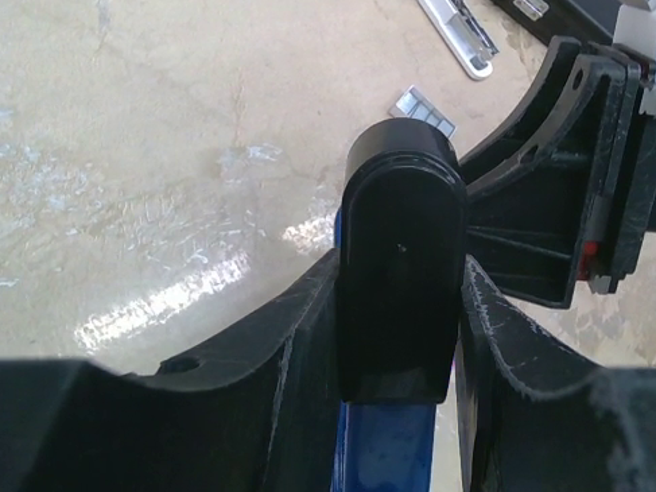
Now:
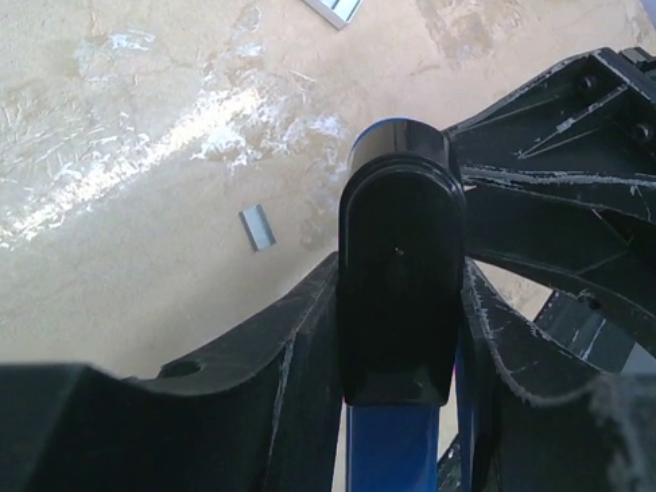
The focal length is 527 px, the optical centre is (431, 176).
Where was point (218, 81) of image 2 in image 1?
[328, 190]
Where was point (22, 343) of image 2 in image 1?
hidden
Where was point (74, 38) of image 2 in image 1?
[221, 147]
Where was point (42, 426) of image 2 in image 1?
on the gripper
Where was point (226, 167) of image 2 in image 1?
hidden
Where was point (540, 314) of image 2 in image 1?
hidden
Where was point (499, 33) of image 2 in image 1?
hidden
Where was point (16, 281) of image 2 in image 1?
[142, 346]
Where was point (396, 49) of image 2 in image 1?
hidden
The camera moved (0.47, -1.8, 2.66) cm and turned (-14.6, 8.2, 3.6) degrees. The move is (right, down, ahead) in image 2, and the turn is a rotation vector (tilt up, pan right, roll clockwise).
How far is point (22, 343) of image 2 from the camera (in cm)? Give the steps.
In image 1: hidden, so can't triangulate
Depth ≈ 24.7 cm
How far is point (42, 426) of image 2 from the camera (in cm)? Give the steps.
In image 1: it moves with the camera, so can't triangulate
Depth ≈ 3.1 cm
